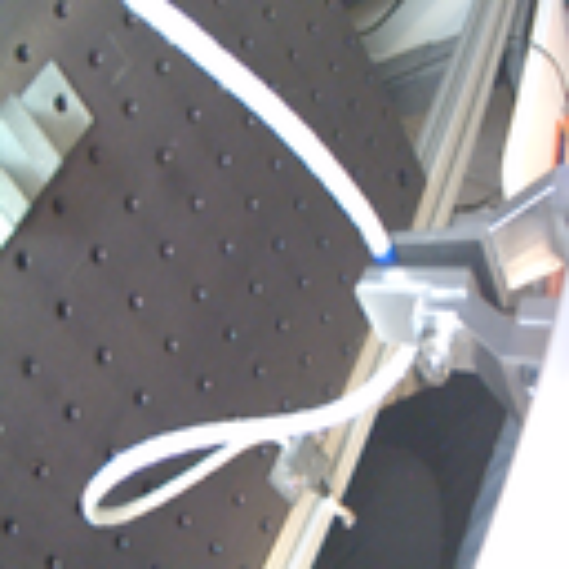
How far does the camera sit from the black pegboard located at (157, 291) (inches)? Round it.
Approximately 9 in.

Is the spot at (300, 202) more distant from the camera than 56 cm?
no

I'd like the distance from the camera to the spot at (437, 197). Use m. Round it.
Looks like 0.39 m.

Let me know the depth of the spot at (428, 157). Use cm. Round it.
40 cm, roughly.

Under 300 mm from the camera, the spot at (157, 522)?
yes

